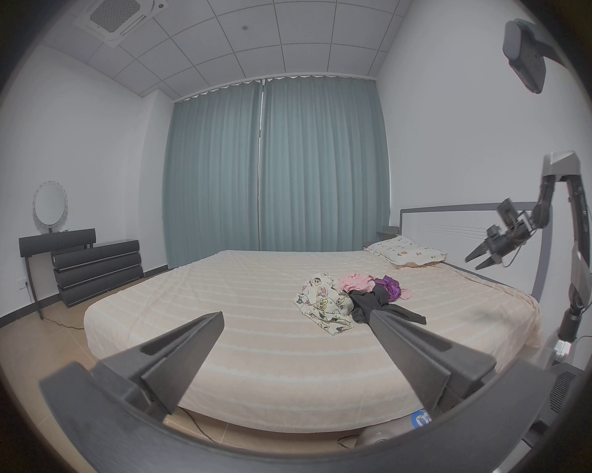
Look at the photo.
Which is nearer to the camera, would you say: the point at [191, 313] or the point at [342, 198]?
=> point at [191, 313]
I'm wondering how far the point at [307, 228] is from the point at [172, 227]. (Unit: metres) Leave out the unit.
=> 2.08
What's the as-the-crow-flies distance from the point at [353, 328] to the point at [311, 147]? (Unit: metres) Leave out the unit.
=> 2.03
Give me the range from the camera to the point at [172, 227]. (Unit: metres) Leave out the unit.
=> 2.14
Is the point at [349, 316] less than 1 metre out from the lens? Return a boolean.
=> true
